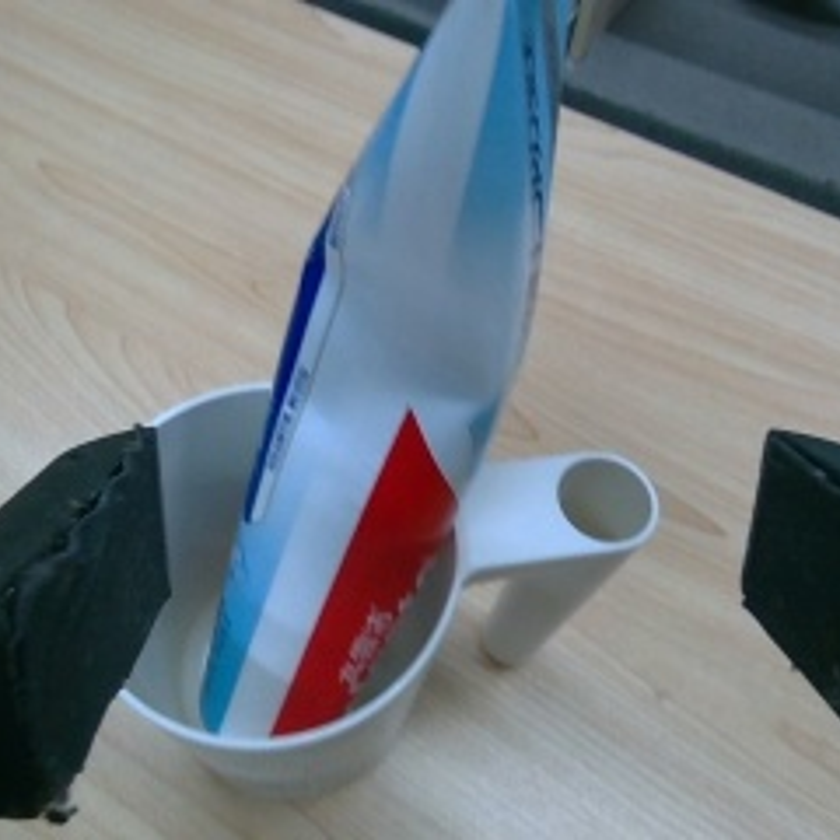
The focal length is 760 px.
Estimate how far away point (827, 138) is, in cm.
136.9
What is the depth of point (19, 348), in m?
0.287
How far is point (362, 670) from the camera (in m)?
0.161
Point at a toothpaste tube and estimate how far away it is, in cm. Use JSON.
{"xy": [411, 323], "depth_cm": 11.7}
